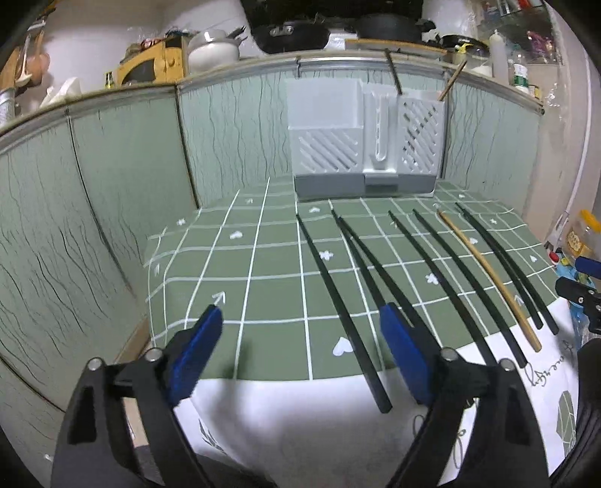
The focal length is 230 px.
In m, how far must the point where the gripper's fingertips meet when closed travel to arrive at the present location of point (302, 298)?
0.054

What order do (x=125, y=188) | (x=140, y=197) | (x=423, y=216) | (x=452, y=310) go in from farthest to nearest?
(x=140, y=197) > (x=125, y=188) > (x=423, y=216) > (x=452, y=310)

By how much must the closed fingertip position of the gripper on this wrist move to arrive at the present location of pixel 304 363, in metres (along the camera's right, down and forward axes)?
(0.003, 0.040, 0.006)

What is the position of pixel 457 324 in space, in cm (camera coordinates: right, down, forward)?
(12.6, 6.0, 14.7)

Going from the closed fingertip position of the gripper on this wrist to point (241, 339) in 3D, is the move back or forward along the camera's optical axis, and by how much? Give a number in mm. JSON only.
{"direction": "forward", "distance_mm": 23}

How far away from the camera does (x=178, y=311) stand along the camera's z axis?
17.4cm

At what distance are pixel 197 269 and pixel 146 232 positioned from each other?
1.824 feet

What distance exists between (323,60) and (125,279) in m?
0.858

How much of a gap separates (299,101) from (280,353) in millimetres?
304

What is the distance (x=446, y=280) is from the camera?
18.4cm

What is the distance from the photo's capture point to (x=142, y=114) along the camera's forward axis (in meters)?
0.496

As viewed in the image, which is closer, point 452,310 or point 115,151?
point 452,310

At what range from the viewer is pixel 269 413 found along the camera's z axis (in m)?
0.109

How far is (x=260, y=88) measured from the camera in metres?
0.578

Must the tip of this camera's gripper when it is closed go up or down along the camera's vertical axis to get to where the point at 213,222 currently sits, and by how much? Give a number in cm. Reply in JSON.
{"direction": "up", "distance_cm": 7.0}

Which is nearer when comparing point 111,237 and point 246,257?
point 246,257

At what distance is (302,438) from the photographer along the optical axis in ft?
0.313

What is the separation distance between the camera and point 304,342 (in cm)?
15.1

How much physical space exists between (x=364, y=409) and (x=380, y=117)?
0.331m

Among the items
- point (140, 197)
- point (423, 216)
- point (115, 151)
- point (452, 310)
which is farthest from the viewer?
point (140, 197)

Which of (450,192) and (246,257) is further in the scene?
(450,192)

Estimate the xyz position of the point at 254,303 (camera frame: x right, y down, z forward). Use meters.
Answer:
(-0.037, 0.044, 0.182)

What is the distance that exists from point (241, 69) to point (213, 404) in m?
0.797

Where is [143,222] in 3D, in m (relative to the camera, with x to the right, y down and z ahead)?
(-0.488, -0.083, 0.598)

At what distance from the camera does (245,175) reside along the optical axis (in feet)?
2.511

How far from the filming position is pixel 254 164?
28.91 inches

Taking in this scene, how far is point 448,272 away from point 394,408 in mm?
146
